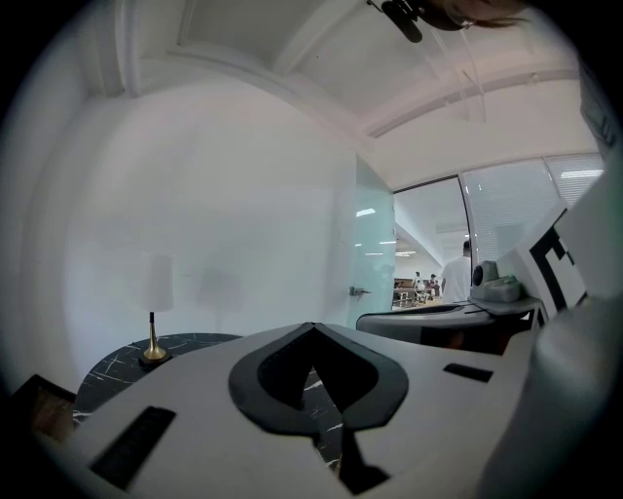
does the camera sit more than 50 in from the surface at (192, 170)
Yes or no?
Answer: No
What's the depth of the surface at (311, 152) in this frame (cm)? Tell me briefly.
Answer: The surface at (311, 152) appears at a camera distance of 110.8 cm.
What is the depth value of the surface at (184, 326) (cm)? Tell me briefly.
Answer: In camera coordinates, the surface at (184, 326) has a depth of 55.1 cm.
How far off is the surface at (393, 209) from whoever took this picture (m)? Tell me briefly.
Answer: From where the picture was taken, the surface at (393, 209) is about 1.757 m away.
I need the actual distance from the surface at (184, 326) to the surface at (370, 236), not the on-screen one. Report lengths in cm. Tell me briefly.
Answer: Measured in 3D, the distance from the surface at (184, 326) to the surface at (370, 236) is 154.9 cm.
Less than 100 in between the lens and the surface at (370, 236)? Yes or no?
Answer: Yes
